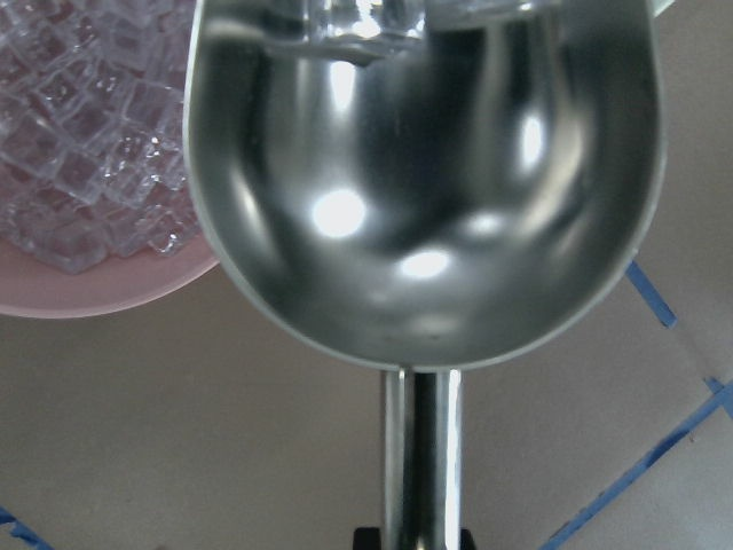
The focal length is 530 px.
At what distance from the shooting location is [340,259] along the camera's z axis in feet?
0.428

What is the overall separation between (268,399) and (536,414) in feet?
0.589

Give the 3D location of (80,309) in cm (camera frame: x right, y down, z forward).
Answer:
(-11.5, 1.5, 21.3)

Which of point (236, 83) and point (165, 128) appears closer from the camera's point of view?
point (236, 83)

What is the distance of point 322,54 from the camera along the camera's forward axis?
0.136 meters

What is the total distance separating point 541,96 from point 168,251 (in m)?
0.183

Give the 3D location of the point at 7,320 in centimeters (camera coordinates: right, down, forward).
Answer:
(-20.5, 2.7, 30.0)

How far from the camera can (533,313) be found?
4.92 inches

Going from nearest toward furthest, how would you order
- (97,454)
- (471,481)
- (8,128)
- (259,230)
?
1. (259,230)
2. (8,128)
3. (97,454)
4. (471,481)

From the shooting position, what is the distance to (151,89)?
0.250 metres

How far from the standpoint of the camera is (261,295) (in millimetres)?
118

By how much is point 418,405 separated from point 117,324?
255mm

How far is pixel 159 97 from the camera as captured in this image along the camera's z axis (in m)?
0.251

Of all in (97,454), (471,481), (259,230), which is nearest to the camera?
(259,230)

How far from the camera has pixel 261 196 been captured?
130 millimetres

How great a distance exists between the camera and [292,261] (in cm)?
12.7

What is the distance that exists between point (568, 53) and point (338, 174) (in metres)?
0.066

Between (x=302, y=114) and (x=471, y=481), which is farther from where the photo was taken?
(x=471, y=481)

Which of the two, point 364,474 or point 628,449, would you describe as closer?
point 364,474

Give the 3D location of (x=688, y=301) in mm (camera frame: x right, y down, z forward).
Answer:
(220, 20, 362)

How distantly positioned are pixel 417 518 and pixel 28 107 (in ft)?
0.813

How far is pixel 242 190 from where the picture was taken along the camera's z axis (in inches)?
5.02
